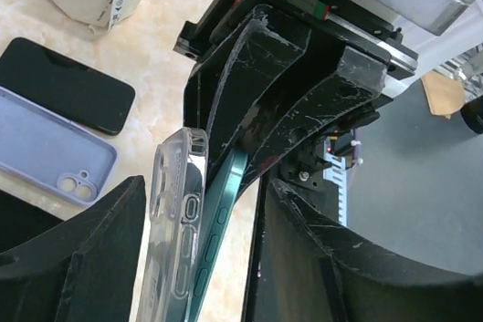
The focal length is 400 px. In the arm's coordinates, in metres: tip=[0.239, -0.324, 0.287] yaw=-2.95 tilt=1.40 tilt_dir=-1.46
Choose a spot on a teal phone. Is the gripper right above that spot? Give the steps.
Teal phone: at (220, 197)
Going straight down, the gripper lands at: (175, 212)
Gap right in the picture ~ 0.020 m
Gap up in the picture ~ 0.008 m
Picture right, in the arm's axes = (cos(yaw), sin(yaw)) = (cos(-2.95), sin(-2.95)) = (-0.982, -0.190)
Picture up, in the arm's axes = (-sin(yaw), cos(yaw)) = (0.190, -0.982)
Move = gap right * picture right + gap up * picture up = 0.020 * (-0.982, -0.190) + 0.008 * (0.190, -0.982) = (-0.018, -0.012) m
New position = tip + move = (0.239, -0.324) + (-0.018, -0.012) = (0.221, -0.336) m
Distance to move = sqrt((-0.018)**2 + (-0.012)**2) = 0.022 m
Lined up (within 0.02 m)? 0.022 >= 0.02, so no
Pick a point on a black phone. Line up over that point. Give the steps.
Black phone: at (75, 91)
Going straight down, the gripper lands at: (175, 212)
Gap right in the picture ~ -0.042 m
Gap up in the picture ~ 0.203 m
Picture right, in the arm's axes = (cos(yaw), sin(yaw)) = (cos(-2.95), sin(-2.95)) = (-0.982, -0.190)
Picture up, in the arm's axes = (-sin(yaw), cos(yaw)) = (0.190, -0.982)
Move = gap right * picture right + gap up * picture up = -0.042 * (-0.982, -0.190) + 0.203 * (0.190, -0.982) = (0.080, -0.191) m
New position = tip + move = (0.239, -0.324) + (0.080, -0.191) = (0.319, -0.515) m
Distance to move = sqrt(0.080**2 + (-0.191)**2) = 0.207 m
Already lined up (within 0.02 m)? 0.207 >= 0.02, so no
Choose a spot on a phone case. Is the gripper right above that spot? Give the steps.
Phone case: at (11, 133)
Going straight down, the gripper lands at: (175, 212)
Gap right in the picture ~ -0.094 m
Gap up in the picture ~ 0.139 m
Picture right, in the arm's axes = (cos(yaw), sin(yaw)) = (cos(-2.95), sin(-2.95)) = (-0.982, -0.190)
Picture up, in the arm's axes = (-sin(yaw), cos(yaw)) = (0.190, -0.982)
Move = gap right * picture right + gap up * picture up = -0.094 * (-0.982, -0.190) + 0.139 * (0.190, -0.982) = (0.119, -0.119) m
New position = tip + move = (0.239, -0.324) + (0.119, -0.119) = (0.358, -0.443) m
Distance to move = sqrt(0.119**2 + (-0.119)**2) = 0.168 m
Lined up (within 0.02 m)? 0.168 >= 0.02, so no
